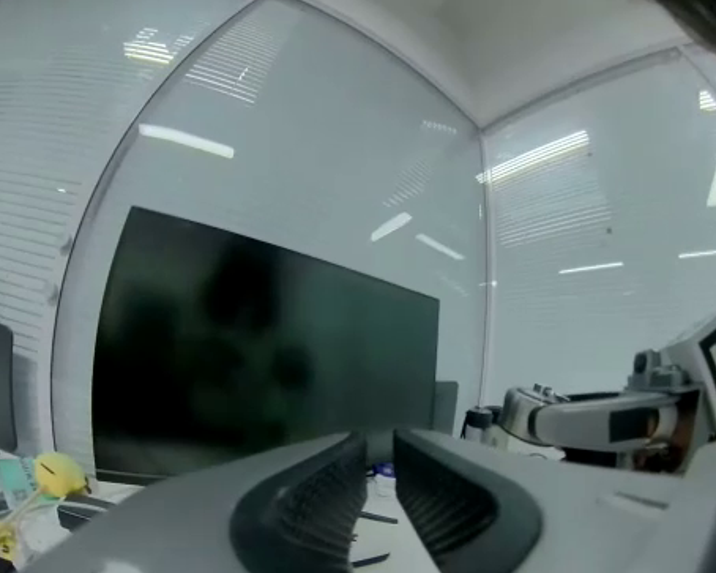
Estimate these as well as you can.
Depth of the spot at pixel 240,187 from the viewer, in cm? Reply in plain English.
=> The estimated depth of the spot at pixel 240,187 from the camera is 48.5 cm.
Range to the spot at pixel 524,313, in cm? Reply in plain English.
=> The camera sees the spot at pixel 524,313 at a depth of 78.1 cm.
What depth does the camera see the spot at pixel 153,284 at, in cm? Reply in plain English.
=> The distance from the camera to the spot at pixel 153,284 is 25.3 cm.
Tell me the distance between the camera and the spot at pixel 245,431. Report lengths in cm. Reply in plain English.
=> From the lens, the spot at pixel 245,431 is about 27.6 cm away.
